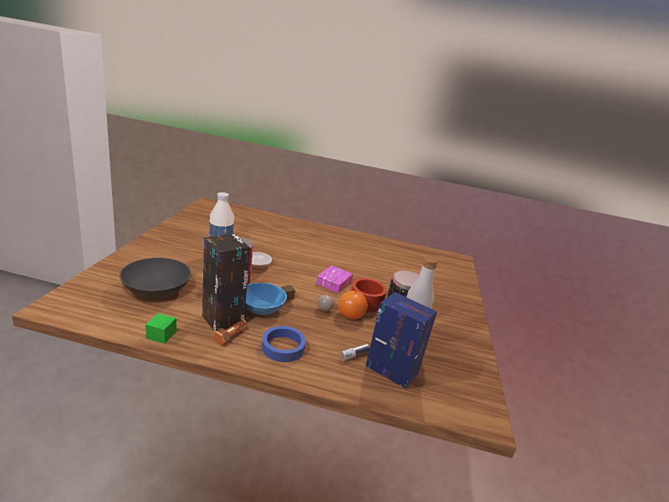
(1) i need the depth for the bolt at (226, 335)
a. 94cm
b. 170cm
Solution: a
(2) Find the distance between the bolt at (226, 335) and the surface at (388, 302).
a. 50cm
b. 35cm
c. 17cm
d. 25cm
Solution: b
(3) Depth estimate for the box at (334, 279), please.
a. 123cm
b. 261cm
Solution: a
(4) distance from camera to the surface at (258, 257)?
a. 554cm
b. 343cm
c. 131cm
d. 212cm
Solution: c
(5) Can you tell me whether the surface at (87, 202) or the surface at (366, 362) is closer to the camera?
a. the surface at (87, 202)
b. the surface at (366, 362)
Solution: b
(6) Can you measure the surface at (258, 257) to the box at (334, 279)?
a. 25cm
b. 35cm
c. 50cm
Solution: a
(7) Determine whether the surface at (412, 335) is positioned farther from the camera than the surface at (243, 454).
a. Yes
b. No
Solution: b
